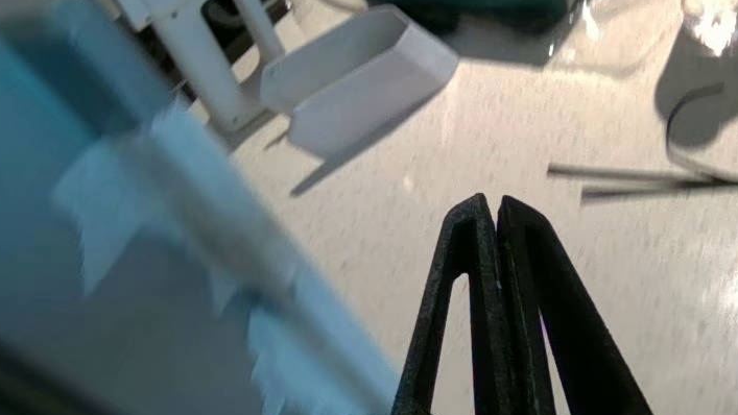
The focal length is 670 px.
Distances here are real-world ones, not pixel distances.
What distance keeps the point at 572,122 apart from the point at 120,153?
17.10 inches

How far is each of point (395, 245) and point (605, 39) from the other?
0.26 meters

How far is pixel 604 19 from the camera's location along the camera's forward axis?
0.59 m

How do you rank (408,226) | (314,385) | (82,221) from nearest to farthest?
(82,221) → (314,385) → (408,226)

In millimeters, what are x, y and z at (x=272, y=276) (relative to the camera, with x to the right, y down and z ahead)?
(-25, 18, 179)

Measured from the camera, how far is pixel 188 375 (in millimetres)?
177

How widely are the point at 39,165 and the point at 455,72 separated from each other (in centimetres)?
51.3

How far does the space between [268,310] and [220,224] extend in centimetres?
3.6

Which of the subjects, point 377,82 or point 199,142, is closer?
point 199,142

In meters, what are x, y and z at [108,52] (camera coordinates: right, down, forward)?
(-0.048, -0.028, 0.132)

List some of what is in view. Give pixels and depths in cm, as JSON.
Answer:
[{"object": "white desk", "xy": [706, 333], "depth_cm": 37.3}]

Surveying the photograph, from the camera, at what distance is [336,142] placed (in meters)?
0.58

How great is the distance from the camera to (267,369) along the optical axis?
199 millimetres

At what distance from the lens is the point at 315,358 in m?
0.21

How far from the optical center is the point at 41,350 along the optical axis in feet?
0.48

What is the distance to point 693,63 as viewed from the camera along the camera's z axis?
516 mm

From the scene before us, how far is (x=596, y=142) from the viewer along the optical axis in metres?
0.50
